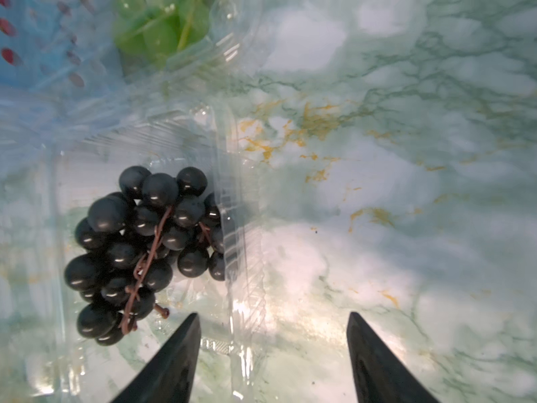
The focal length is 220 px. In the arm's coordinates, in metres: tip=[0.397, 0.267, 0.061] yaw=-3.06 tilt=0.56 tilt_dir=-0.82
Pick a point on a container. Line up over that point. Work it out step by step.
Container: pixel (25, 356)
Spot straight below the gripper: (296, 282)
Gap right in the picture: about -0.333 m
Gap up in the picture: about -0.136 m
Picture right, in the arm's axes = (cos(yaw), sin(yaw)) = (cos(-3.06), sin(-3.06)) = (-0.997, -0.082)
Picture up, in the arm's axes = (-sin(yaw), cos(yaw)) = (0.082, -0.997)
Move = gap right * picture right + gap up * picture up = -0.333 * (-0.997, -0.082) + (-0.136) * (0.082, -0.997) = (0.321, 0.163) m
Goal = tip + move = (0.397, 0.267) + (0.321, 0.163) = (0.718, 0.430) m
Length of the move = sqrt(0.321^2 + 0.163^2) = 0.360 m
Lined up before moving (within 0.02 m)? 0.360 >= 0.02, so no
